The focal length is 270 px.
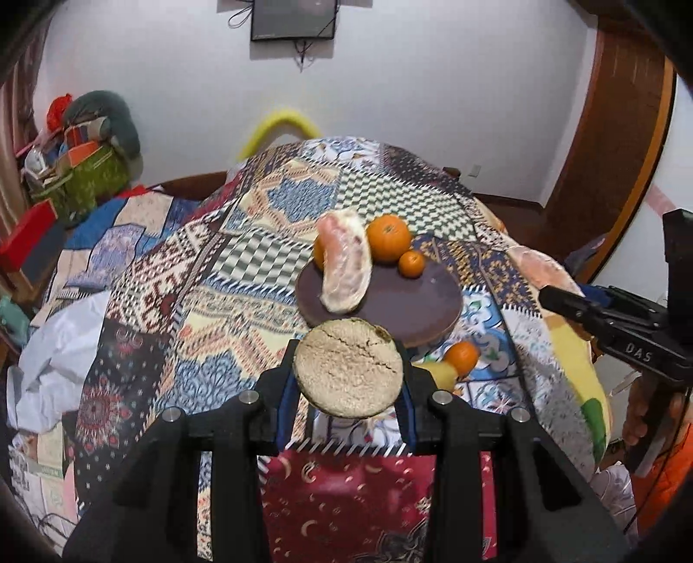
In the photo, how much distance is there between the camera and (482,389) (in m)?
0.228

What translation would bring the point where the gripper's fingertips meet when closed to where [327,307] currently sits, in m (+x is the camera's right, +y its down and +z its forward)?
(-0.020, -0.005, 0.148)

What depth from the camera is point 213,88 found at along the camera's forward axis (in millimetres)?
966

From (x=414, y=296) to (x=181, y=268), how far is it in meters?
0.305

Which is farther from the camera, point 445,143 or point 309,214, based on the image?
point 445,143

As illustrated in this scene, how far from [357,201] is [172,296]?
0.352 metres

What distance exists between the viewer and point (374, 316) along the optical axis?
286 mm

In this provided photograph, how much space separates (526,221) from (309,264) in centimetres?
209.3

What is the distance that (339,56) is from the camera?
97.9cm

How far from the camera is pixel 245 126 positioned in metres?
1.171

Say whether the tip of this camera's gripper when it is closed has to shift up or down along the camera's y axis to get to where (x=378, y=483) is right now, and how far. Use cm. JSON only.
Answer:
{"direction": "down", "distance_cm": 12.3}

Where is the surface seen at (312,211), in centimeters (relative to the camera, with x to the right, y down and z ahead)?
(-6.0, -11.8, 45.0)

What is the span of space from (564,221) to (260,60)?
229.9 centimetres

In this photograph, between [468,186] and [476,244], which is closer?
[476,244]

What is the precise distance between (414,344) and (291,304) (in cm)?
14.0

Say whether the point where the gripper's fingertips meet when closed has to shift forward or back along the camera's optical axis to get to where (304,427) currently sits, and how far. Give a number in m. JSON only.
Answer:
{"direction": "forward", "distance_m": 0.067}

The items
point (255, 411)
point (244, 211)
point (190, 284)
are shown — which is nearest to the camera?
point (255, 411)

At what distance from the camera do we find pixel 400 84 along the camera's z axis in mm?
1130

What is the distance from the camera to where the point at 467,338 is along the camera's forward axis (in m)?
0.273

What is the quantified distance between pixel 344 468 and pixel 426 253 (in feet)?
1.022

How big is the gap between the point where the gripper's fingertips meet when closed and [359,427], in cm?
11.6

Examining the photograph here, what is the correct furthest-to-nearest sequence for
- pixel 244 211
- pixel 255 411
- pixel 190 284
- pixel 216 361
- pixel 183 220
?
pixel 183 220 → pixel 244 211 → pixel 190 284 → pixel 216 361 → pixel 255 411

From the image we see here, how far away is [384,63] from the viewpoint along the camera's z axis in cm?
103.2

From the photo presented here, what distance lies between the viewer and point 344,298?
0.277 m

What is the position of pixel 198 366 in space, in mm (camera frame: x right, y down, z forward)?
(-139, 81, 211)

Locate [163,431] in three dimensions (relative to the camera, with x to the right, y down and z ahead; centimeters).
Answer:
(-5.4, 4.5, 5.5)

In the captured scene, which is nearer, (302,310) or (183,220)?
(302,310)
